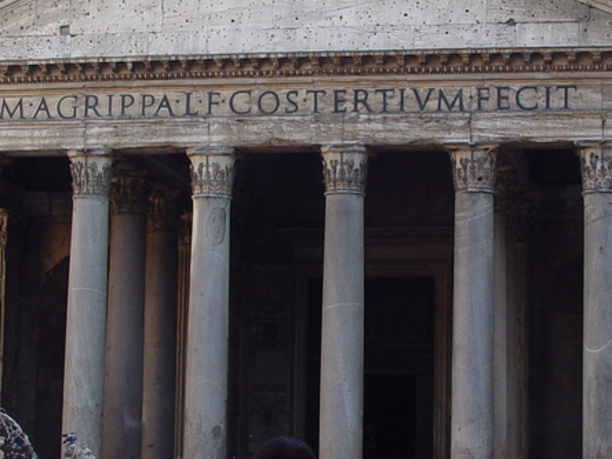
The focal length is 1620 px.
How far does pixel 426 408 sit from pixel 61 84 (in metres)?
10.2

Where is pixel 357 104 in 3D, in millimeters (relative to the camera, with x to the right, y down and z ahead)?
(772, -1875, 24181)

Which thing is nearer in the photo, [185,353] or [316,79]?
[316,79]

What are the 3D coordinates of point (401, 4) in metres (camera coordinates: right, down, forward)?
(1.44, -3.38, 24.26)

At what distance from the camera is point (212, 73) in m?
24.6

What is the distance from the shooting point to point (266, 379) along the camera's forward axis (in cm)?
3127

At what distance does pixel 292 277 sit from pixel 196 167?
721 centimetres

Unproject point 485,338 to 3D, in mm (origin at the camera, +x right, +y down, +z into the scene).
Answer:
(2607, 1578, 23455)

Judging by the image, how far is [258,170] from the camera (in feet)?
101

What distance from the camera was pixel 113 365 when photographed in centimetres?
2625

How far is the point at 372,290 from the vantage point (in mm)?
31697

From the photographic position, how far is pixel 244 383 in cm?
3119

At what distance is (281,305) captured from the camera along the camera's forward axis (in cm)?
3142

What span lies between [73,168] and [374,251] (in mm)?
7561

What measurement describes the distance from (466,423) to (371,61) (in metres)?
5.48

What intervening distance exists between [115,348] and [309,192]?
653cm

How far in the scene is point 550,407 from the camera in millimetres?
29993

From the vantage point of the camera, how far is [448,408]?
29.1 m

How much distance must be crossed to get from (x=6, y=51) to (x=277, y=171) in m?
7.40

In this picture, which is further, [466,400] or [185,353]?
[185,353]
